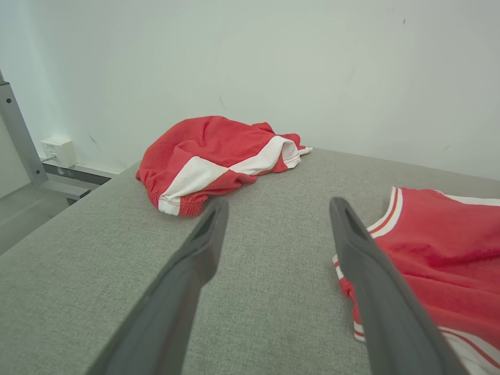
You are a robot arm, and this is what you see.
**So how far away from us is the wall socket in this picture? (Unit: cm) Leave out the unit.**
80.8

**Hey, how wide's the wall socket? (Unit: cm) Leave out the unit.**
9.5

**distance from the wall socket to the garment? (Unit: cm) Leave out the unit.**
110.4

